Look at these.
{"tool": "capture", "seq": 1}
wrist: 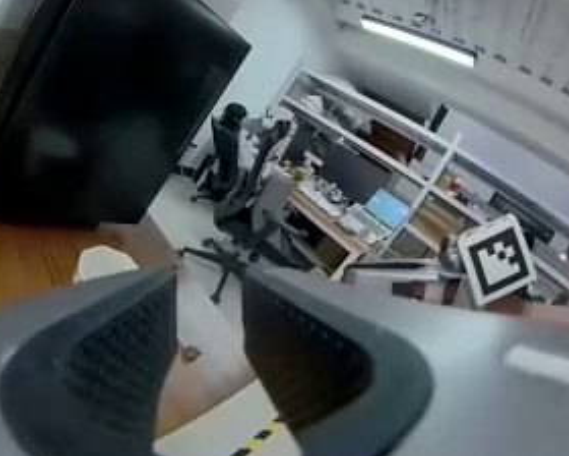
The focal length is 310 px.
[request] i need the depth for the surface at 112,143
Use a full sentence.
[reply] The camera depth at the surface at 112,143 is 42.3 centimeters.
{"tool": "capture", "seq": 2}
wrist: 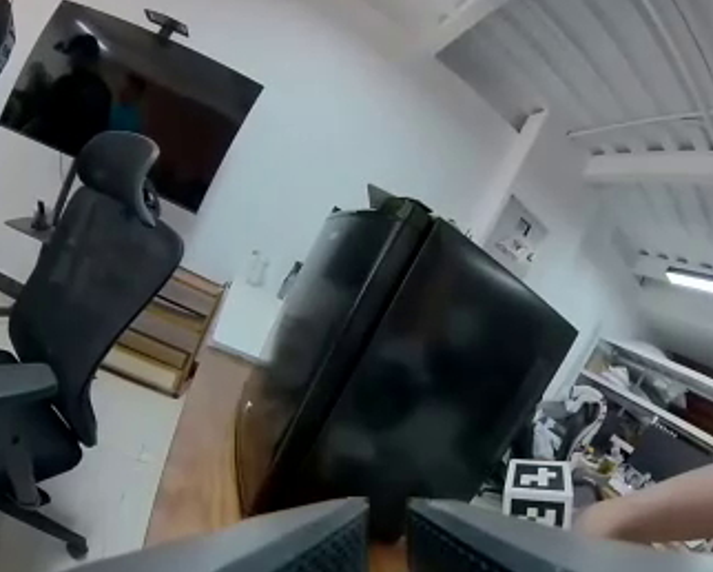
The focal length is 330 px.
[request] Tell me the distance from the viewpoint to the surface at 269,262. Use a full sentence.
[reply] The surface at 269,262 lies at roughly 189.5 centimeters from the camera.
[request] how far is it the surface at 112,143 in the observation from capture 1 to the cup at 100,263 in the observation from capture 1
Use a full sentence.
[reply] Taking depth into account, the surface at 112,143 in the observation from capture 1 and the cup at 100,263 in the observation from capture 1 are 19.0 centimeters apart.
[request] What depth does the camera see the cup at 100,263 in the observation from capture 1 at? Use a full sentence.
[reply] The range from the camera to the cup at 100,263 in the observation from capture 1 is 40.0 centimeters.
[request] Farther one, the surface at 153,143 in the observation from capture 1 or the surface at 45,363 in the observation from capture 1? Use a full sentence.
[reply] Given the surface at 153,143 in the observation from capture 1 and the surface at 45,363 in the observation from capture 1, the farther one from the lens is the surface at 153,143 in the observation from capture 1.
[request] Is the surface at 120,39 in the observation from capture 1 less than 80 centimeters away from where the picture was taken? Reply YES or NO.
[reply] YES
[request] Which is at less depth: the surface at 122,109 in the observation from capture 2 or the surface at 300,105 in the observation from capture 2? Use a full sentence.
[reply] In the comparison between the surface at 122,109 in the observation from capture 2 and the surface at 300,105 in the observation from capture 2, the closer to the camera is the surface at 122,109 in the observation from capture 2.
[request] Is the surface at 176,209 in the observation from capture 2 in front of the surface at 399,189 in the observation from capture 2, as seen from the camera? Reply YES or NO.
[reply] YES
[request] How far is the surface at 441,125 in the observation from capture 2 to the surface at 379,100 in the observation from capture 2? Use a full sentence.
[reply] The distance separating the surface at 441,125 in the observation from capture 2 and the surface at 379,100 in the observation from capture 2 is roughly 43.4 centimeters.
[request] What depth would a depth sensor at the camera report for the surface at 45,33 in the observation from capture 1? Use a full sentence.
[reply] The distance from the camera to the surface at 45,33 in the observation from capture 1 is 22.9 centimeters.
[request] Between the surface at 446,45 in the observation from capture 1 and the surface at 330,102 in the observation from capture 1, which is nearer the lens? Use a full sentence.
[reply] Measured from the camera, the closer of the surface at 330,102 in the observation from capture 1 and the surface at 446,45 in the observation from capture 1 is the surface at 446,45 in the observation from capture 1.
